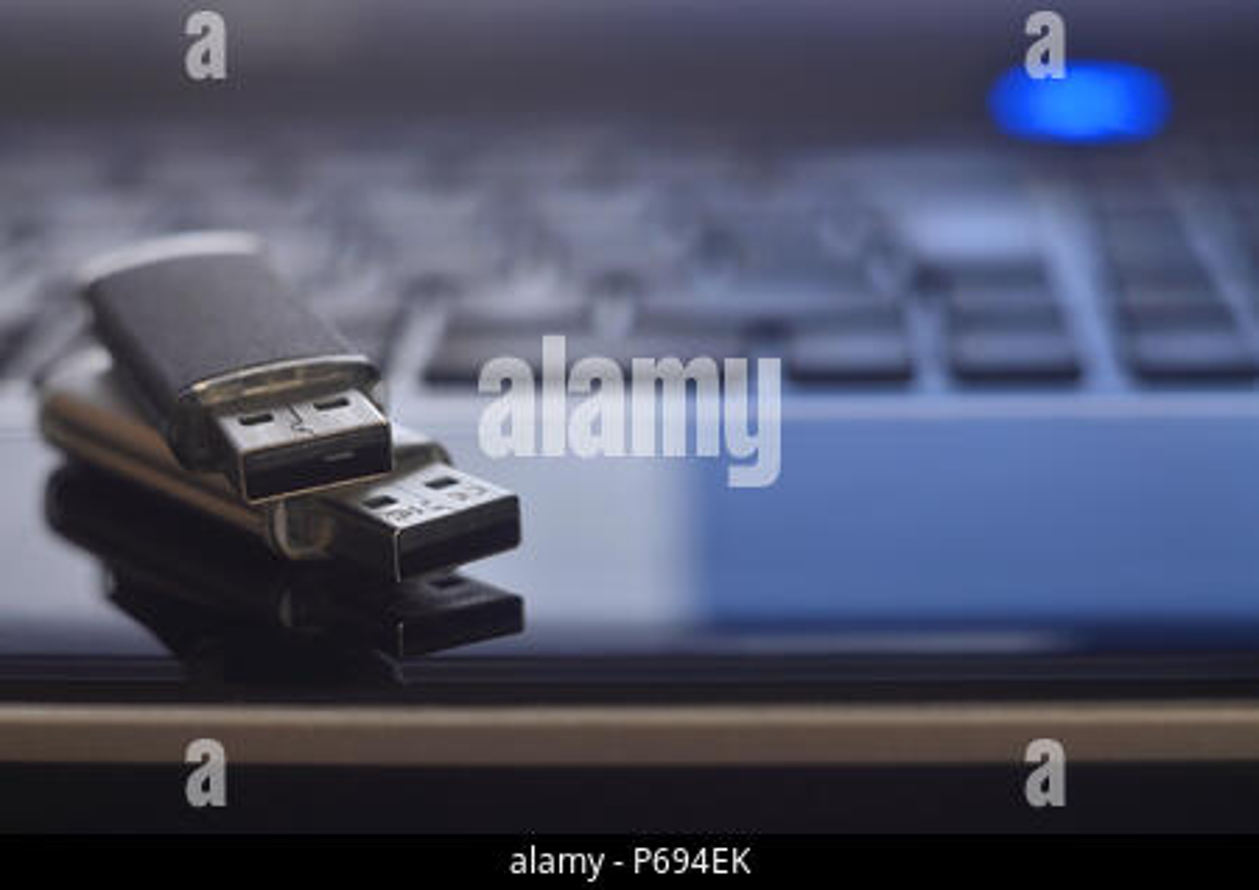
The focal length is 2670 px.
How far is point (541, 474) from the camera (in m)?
0.230
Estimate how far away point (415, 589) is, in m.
0.209
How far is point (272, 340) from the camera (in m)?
0.221
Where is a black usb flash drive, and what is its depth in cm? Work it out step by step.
Location: (239, 365)
Edges: (107, 256), (370, 477)
Span in pixels = sqrt((370 - 107)**2 + (477 - 256)**2) = 344 px
Physical span ~ 2.8 cm
Depth = focal length * physical span / span in pixels = 2670 * 2.8 / 344 = 21.7 cm
